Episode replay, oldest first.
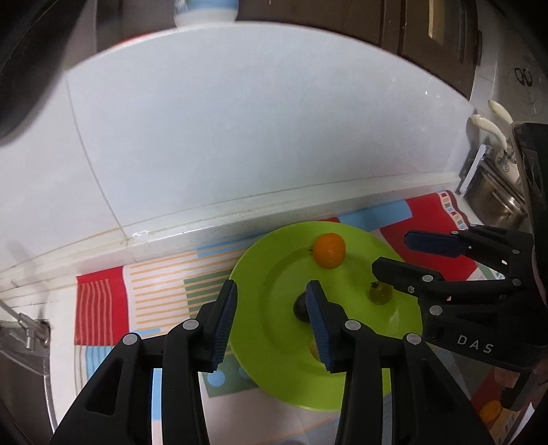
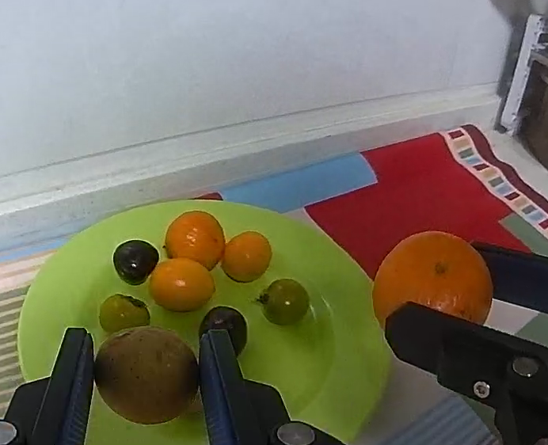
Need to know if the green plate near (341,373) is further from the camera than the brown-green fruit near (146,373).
yes
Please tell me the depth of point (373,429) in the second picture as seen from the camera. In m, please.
0.252 m
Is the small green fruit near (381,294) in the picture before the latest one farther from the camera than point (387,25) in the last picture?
no
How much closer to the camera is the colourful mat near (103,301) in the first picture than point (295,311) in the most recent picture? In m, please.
0.107 m
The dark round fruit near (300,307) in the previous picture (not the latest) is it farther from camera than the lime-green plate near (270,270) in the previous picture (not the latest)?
no
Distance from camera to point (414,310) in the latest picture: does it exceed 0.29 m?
no
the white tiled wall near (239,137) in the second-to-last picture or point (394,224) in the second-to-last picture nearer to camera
the white tiled wall near (239,137) in the second-to-last picture
